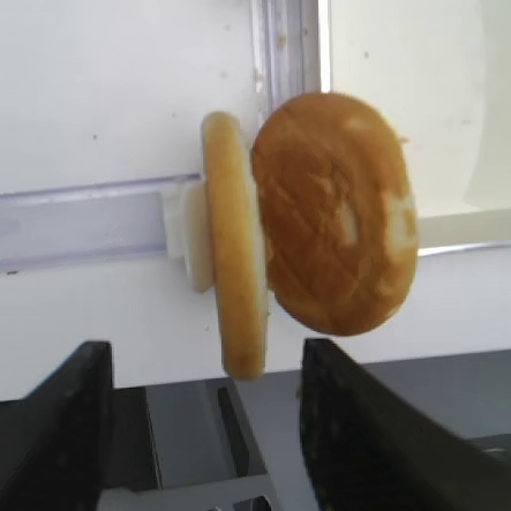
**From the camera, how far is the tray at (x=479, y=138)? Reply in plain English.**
Estimated at 25.4 cm.

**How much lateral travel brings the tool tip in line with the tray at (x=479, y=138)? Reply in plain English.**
For the tray at (x=479, y=138): 12.3 cm to the right.

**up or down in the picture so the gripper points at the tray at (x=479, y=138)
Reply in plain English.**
The gripper should go up.

